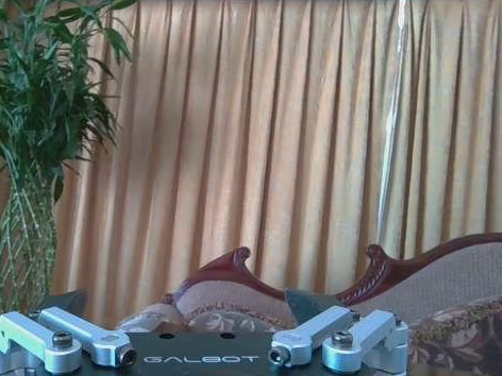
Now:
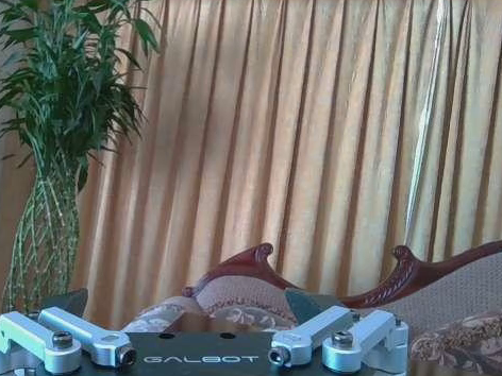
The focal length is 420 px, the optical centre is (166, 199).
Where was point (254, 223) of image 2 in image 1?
[232, 227]
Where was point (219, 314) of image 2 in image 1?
[199, 320]
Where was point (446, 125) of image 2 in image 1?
[411, 126]
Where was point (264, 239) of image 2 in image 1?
[241, 243]
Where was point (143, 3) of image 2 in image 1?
[114, 13]
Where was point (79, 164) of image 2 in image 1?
[54, 174]
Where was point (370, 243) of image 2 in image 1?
[345, 243]
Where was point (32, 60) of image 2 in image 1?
[3, 71]
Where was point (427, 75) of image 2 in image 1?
[391, 79]
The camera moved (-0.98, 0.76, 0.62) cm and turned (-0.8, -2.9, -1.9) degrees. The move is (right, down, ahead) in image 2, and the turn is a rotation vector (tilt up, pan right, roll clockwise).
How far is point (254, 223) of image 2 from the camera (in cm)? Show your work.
Same point in image 1: (232, 227)
Lens distortion: small
With the camera's turn undone = (232, 227) rotated by (0.8, 2.9, 1.9) degrees = (253, 224)
Parallax in x = 253 − 254 = -1 px, too small to triangulate
Depth ≈ 241.3 cm
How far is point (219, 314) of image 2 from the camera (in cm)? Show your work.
Same point in image 1: (199, 320)
Lens distortion: small
With the camera's turn undone = (199, 320) rotated by (0.8, 2.9, 1.9) degrees = (216, 316)
Parallax in x = 216 − 219 = -3 px, too small to triangulate
Depth ≈ 162.3 cm
